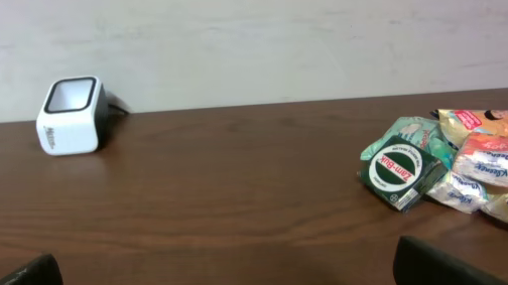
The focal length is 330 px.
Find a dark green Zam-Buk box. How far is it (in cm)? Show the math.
Position in the image: (403, 170)
Edge pixels: (380, 197), (421, 150)
Span in the image = sqrt((421 - 380)**2 + (197 - 150)**2) = 62 px
True span ~ 6.3 cm
Distance = focal length * true span / span in the image = 330 * 6.3 / 62 = 33.5 cm
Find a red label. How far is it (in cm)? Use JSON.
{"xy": [466, 116], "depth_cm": 37.6}
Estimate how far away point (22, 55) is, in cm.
57.5
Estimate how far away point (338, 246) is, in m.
0.31
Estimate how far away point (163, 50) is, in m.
0.56
